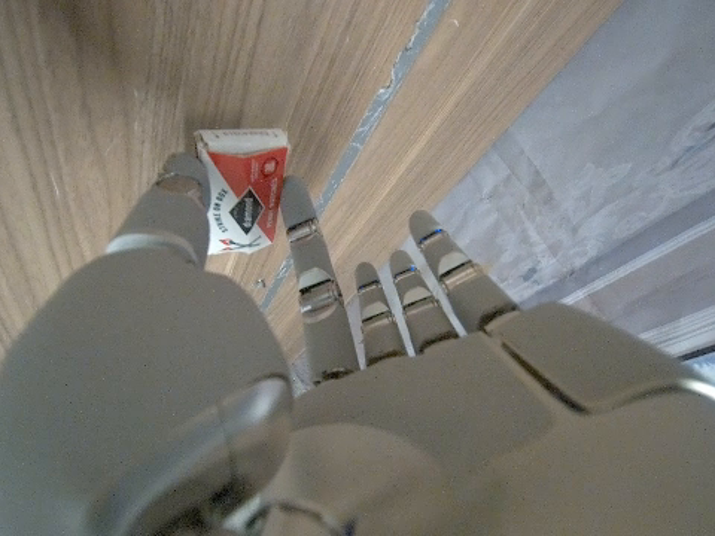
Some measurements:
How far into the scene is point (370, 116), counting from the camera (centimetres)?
25.5 centimetres.
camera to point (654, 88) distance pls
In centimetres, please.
34.3 centimetres.
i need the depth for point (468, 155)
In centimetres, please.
43.7 centimetres.
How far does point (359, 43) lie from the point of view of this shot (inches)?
7.7 inches.
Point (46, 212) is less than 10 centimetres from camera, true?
No.
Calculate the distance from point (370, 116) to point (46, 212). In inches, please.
8.2 inches.
